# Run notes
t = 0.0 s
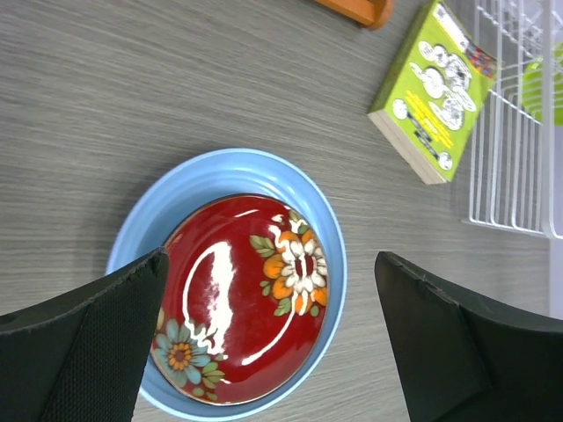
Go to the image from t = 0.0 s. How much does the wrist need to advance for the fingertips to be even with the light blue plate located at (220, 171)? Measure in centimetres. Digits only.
10.5
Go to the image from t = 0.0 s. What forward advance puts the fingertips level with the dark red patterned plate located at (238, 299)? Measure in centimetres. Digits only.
3.7
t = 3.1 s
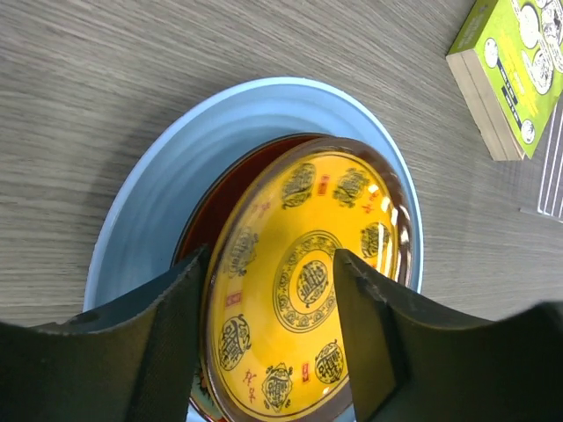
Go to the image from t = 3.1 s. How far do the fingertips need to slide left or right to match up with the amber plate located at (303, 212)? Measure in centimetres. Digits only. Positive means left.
-1.3
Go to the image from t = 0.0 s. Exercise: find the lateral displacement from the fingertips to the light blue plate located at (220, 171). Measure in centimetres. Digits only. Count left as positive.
4.1
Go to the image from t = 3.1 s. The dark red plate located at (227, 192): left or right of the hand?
left
